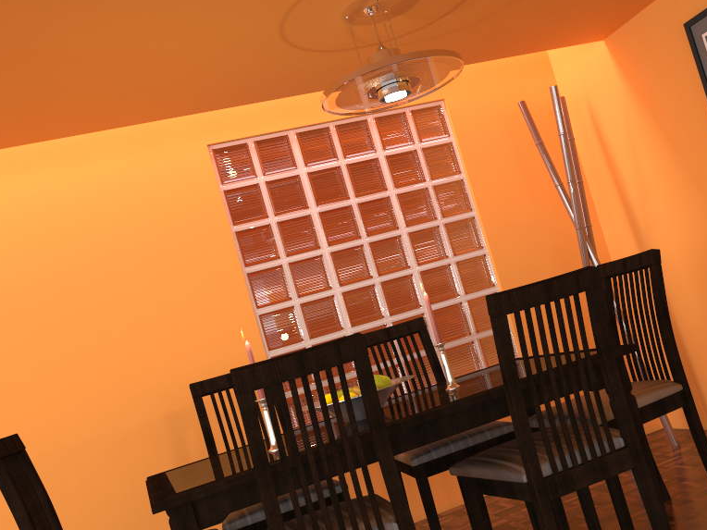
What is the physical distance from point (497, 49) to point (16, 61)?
1778mm

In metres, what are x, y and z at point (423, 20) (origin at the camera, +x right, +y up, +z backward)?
(0.23, 0.79, -2.66)

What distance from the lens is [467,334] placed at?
3550 millimetres

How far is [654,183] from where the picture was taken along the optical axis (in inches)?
132

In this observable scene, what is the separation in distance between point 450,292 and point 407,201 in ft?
1.45

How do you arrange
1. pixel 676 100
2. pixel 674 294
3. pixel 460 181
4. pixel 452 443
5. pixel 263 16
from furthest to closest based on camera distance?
pixel 460 181
pixel 674 294
pixel 676 100
pixel 452 443
pixel 263 16

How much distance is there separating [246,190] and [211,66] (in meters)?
0.91

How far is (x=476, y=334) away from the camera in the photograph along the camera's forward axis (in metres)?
3.56

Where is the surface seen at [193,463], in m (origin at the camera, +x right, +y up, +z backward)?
(-0.46, -0.57, -2.37)

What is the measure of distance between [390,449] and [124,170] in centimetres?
200

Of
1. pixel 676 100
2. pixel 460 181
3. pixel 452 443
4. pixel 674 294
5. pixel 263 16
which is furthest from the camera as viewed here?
pixel 460 181

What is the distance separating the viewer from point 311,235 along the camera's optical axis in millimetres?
3440

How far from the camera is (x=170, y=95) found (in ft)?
8.87

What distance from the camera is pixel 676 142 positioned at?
318 cm

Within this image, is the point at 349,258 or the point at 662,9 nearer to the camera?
the point at 662,9

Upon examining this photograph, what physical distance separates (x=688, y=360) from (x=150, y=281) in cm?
225

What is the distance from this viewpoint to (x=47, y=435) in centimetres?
305

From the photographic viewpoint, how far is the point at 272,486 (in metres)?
1.63

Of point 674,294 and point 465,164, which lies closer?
point 674,294

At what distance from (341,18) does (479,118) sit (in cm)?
141

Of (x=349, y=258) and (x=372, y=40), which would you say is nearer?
(x=372, y=40)

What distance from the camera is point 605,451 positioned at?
1845mm

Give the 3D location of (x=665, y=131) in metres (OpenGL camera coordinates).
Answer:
(1.25, 0.53, -3.23)
